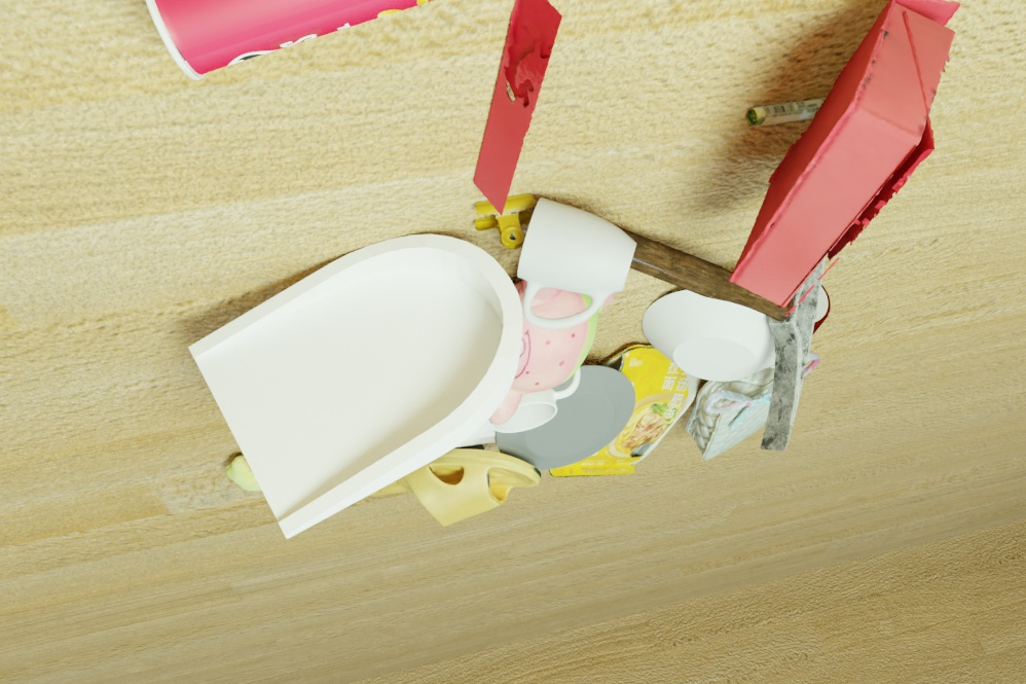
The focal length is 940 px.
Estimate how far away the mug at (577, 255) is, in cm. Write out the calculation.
Edges: (581, 209), (543, 328)
Actual size ≈ 10.8 cm
Size in the image = sqrt((581 - 543)^2 + (328 - 209)^2) = 125 px
Distance = focal length * actual size / size in the image = 940 * 10.8 / 125 = 81.2 cm
